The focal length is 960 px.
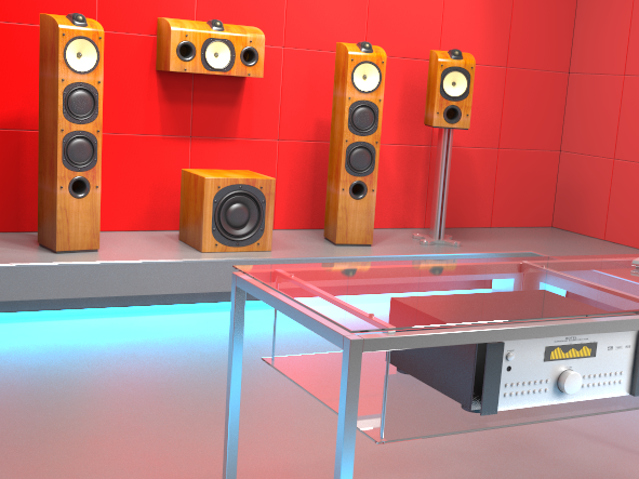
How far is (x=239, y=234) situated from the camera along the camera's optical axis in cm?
464

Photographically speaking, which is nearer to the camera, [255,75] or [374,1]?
[255,75]

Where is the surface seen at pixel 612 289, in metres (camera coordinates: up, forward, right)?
(-0.11, 2.09, 0.65)

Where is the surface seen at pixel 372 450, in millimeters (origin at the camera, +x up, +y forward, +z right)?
(-644, 2905, 162)

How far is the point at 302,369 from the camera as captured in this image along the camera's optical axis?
2075 millimetres

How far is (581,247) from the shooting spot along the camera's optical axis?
18.1 feet

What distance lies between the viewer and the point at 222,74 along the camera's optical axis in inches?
191

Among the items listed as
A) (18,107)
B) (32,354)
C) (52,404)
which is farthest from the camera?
(18,107)

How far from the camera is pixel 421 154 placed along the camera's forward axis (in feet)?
18.8

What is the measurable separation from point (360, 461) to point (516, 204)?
3597mm

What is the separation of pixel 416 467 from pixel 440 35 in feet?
11.3

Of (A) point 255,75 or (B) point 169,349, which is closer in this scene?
(B) point 169,349

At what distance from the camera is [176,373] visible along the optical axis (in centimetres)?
354

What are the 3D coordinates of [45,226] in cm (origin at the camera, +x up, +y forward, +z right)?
(6, 440, -123)

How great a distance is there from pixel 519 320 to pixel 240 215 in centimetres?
297

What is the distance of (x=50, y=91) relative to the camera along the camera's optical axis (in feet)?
14.0

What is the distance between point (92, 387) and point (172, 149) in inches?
78.1

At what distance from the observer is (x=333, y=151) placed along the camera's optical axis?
16.6 ft

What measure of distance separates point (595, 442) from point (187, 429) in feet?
4.31

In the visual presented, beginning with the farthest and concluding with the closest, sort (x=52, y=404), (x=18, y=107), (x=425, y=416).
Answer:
(x=18, y=107) > (x=52, y=404) > (x=425, y=416)

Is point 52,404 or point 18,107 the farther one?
point 18,107

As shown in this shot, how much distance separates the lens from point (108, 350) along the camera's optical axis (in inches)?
148

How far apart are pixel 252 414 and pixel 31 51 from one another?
2.41 meters
